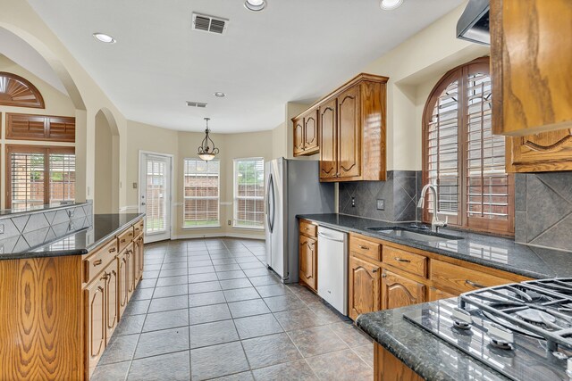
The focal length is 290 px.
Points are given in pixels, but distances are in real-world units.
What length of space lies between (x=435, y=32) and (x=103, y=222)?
11.9ft

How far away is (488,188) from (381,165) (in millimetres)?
971

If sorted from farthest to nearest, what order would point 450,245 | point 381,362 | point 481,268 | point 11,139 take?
point 11,139
point 450,245
point 481,268
point 381,362

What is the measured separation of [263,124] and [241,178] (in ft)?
5.16

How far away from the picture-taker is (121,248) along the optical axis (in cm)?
268

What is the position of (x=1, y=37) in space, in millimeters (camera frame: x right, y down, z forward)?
(-2838, -1524, 2891)

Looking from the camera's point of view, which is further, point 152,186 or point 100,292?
point 152,186

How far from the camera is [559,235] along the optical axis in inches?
68.2

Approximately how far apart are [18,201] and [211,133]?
387 centimetres

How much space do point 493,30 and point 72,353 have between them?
93.7 inches

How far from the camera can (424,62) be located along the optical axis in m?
2.59

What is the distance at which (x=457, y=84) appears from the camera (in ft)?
8.57

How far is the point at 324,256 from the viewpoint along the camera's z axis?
10.3 feet

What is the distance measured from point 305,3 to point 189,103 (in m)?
3.15

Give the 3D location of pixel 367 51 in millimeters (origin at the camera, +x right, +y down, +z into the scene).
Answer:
(843, -1438, 2990)

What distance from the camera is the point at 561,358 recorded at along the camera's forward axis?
541 millimetres

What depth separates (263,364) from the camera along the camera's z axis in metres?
2.09

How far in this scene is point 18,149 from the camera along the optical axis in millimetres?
4609

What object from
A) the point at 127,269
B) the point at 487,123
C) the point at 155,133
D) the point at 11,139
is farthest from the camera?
the point at 155,133

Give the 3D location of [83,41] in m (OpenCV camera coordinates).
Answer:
(-1.97, -1.45, 2.82)

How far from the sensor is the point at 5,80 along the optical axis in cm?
446

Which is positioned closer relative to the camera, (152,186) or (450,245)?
(450,245)

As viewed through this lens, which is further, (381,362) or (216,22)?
(216,22)
